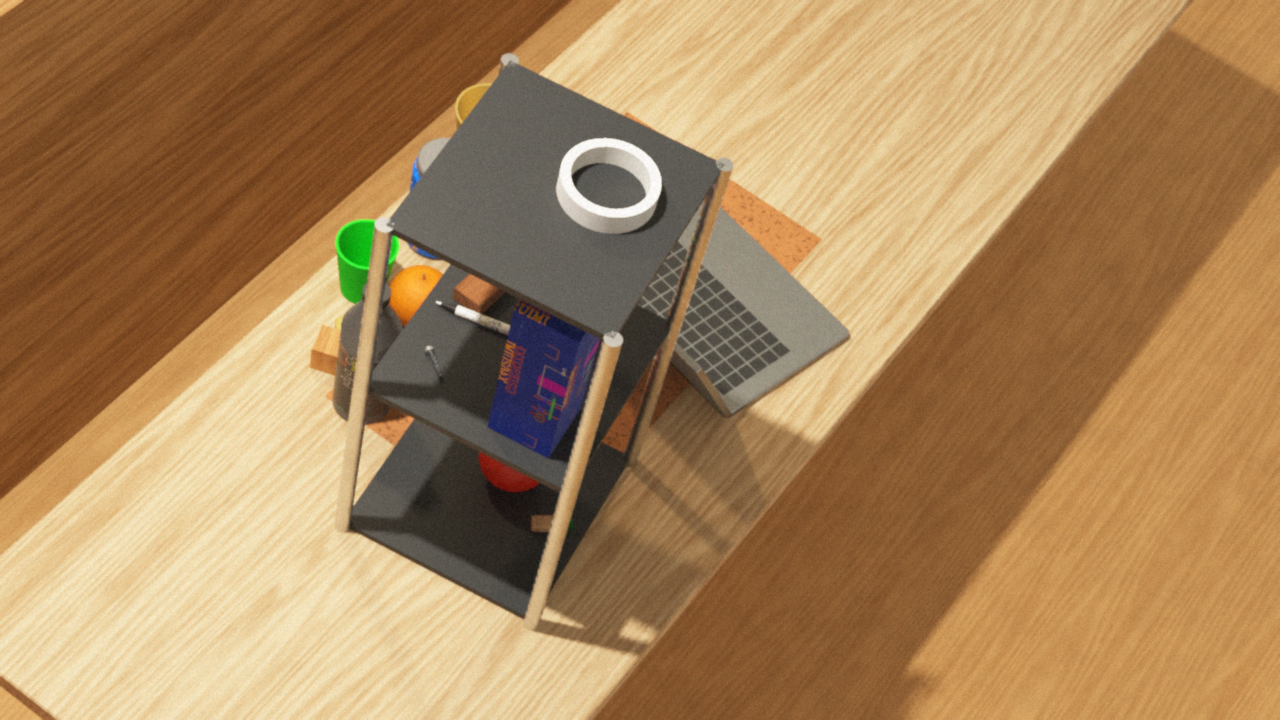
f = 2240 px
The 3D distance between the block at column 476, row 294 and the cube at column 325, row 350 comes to 1.0 feet.
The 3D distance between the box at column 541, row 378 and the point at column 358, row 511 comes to 1.3 feet.
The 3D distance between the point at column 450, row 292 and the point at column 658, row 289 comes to 1.4 feet.
